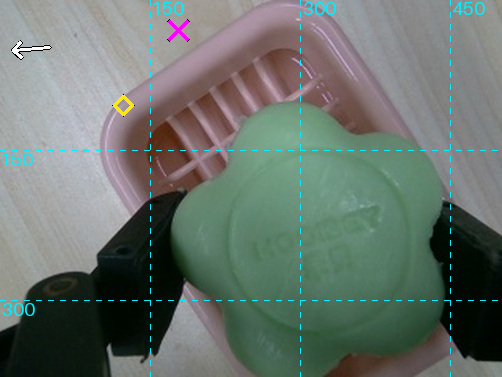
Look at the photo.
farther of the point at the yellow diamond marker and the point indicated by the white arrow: The point indicated by the white arrow.
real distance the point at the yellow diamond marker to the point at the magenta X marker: 4.9 cm.
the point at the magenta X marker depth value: 13.6 cm.
